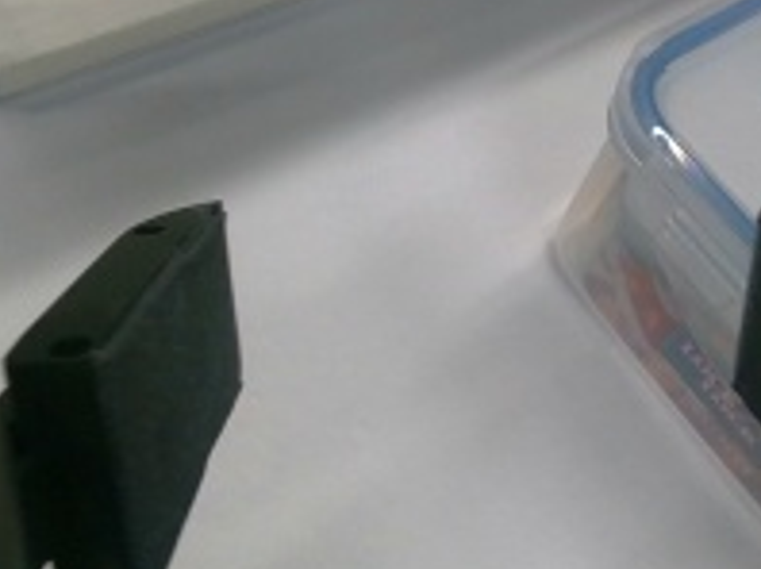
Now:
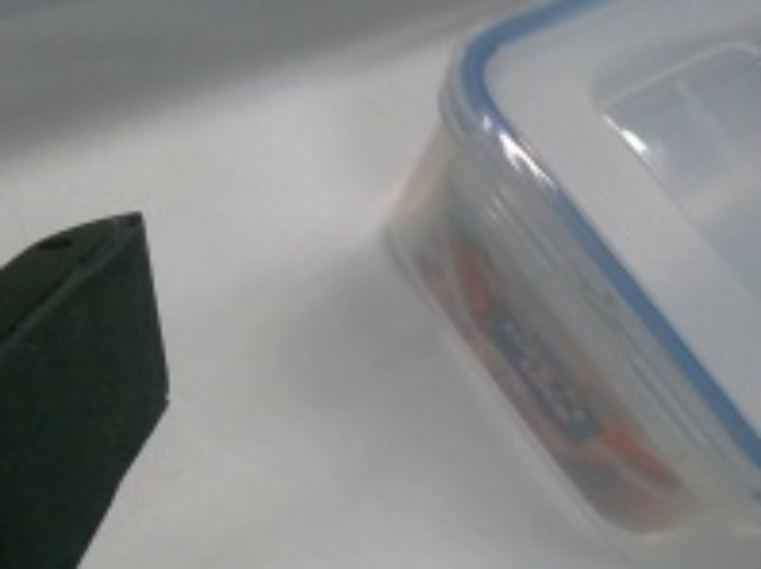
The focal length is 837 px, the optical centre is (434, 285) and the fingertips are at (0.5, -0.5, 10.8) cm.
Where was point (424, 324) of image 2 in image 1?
[596, 346]
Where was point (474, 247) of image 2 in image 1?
[648, 267]
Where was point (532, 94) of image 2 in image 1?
[703, 101]
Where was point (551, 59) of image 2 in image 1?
[723, 64]
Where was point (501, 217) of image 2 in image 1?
[674, 234]
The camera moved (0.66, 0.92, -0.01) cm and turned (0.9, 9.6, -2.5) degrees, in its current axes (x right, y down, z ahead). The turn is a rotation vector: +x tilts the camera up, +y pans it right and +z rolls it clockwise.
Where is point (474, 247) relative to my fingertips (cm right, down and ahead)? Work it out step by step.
In image 1: (648, 267)
Lens distortion: small
With the camera's turn undone = (648, 267) rotated by (-0.9, -9.6, 2.5) degrees = (504, 287)
Disparity in y = 287 - 247 = 40 px
Pixels from centre = 287 - 285 = 2 px
Depth = (focal length · move down - pixels from centre · move ahead) / disparity = (837 · 0.92 - 2 · (-0.01)) / 40 = (770.04 - (-0.02)) / 40 = 770.06 / 40 = 19.3 cm
Right of the camera = (x - centre x) · depth / focal length = (474 - 434) · 19.3 / 837 = 0.9 cm
Down from the camera = (y - centre y) · depth / focal length = (247 - 285) · 19.3 / 837 = -0.9 cm
From the fingertips = (right, down, depth) - fingertips = (0.9, -0.9, 19.3) - (0.5, -0.5, 10.8) = (0.4, -0.4, 8.5) cm
Between the fingers? no
